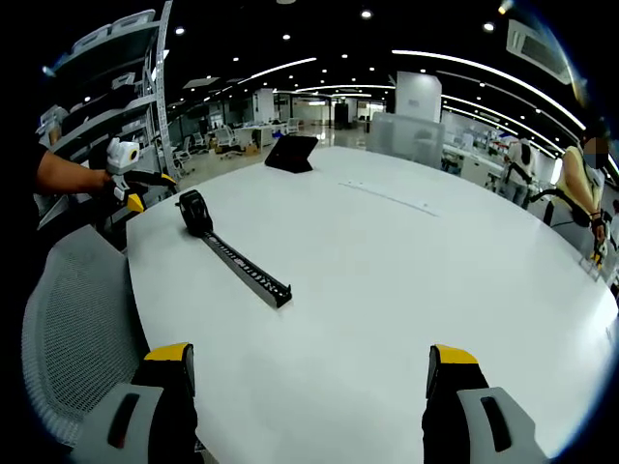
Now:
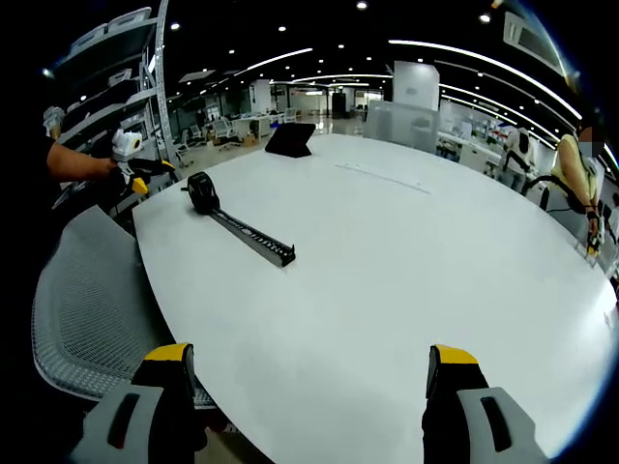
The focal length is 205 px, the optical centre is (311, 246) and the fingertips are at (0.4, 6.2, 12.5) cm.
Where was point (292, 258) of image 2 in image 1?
[287, 299]
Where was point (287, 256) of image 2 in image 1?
[282, 297]
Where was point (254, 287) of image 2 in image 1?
[248, 321]
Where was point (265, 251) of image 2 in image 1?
[258, 288]
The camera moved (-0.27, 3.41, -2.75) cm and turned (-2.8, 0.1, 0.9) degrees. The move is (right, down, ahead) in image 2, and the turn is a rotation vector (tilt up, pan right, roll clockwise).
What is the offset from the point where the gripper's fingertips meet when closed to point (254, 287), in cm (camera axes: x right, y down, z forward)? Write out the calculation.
Match in image 1: (248, 321)
Lens distortion: too large to triangulate
Depth by eye: about 24.6 cm
Right of the camera: about -7.1 cm
Down from the camera: about 5.1 cm
From the fingertips = (right, down, depth) - fingertips = (-7.1, 5.1, 24.6) - (0.4, 6.2, 12.5) = (-7.5, -1.1, 12.1) cm
Would the fingertips close on that exact spot? no
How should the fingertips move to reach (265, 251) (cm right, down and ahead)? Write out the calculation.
Match in image 1: (258, 288)
Lens distortion: small
Corrected for the turn = (258, 288) rotated by (2.8, -0.1, -0.9) degrees = (259, 278)
Parallax in y = 278 - 251 = 27 px
Pixels from centre = 278 - 246 = 32 px
Depth = (focal length * move down - pixels from centre * move ahead) / parallax = (205 * 3.41 - 32 * (-2.75)) / 27 = (699.05 - (-88)) / 27 = 787.05 / 27 = 29.1 cm
Right of the camera: about -6.7 cm
Down from the camera: about 0.8 cm
From the fingertips = (right, down, depth) - fingertips = (-6.7, 0.8, 29.1) - (0.4, 6.2, 12.5) = (-7.1, -5.4, 16.6) cm
Would the fingertips close on that exact spot? no
